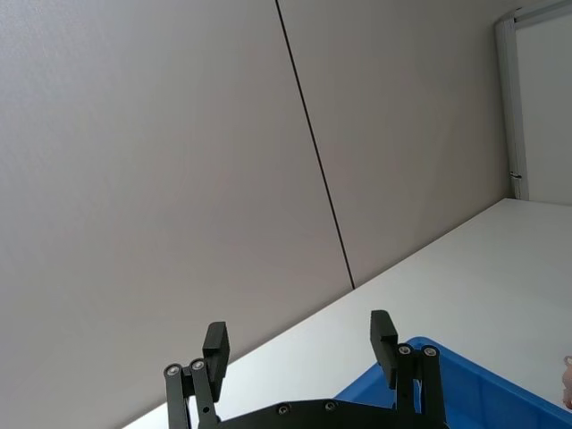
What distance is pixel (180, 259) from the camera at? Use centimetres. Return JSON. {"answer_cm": 46.3}
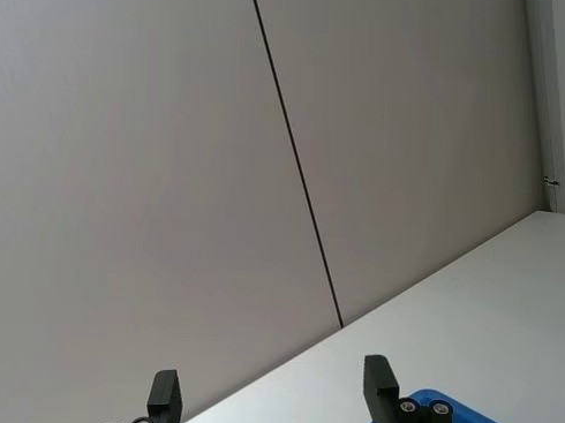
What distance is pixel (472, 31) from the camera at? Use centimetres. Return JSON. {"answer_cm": 66.7}
